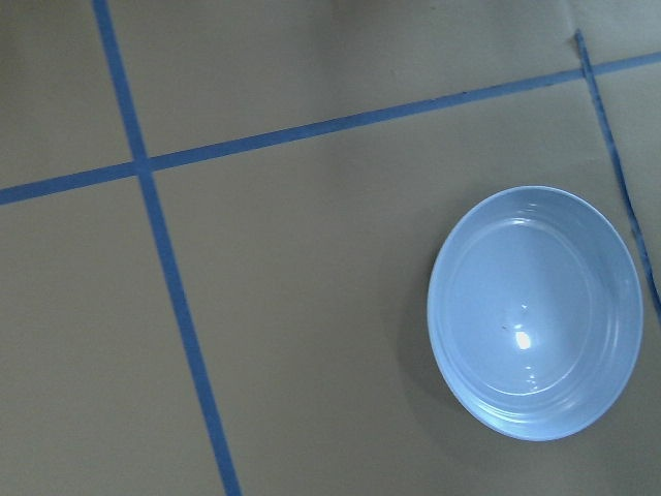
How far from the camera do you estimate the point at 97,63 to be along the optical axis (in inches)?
12.06

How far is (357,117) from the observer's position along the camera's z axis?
360mm

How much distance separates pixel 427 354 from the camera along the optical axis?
0.360 metres

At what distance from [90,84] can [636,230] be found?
1.504ft

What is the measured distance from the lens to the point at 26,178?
288 millimetres

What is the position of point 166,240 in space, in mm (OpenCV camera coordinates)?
(-106, -7, 310)

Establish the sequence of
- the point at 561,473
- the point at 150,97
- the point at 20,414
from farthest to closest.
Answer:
the point at 561,473
the point at 150,97
the point at 20,414

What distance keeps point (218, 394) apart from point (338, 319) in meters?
0.094

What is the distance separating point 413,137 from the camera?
0.372 meters

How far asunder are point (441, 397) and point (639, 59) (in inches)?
14.77

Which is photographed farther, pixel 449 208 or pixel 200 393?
pixel 449 208

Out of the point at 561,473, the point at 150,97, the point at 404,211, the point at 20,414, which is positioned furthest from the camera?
the point at 561,473

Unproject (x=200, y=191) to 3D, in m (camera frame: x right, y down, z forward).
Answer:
(-0.086, -0.039, 0.319)

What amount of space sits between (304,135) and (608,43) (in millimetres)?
316

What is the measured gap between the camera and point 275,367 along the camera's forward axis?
1.061 ft

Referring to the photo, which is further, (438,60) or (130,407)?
(438,60)

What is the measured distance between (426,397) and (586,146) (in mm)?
264

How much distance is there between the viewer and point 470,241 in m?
0.372

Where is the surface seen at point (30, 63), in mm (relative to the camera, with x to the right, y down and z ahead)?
(-185, -115, 294)

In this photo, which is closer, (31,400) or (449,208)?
(31,400)

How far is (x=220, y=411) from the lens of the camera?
310mm

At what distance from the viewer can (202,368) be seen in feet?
1.014

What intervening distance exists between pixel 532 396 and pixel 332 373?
160 mm
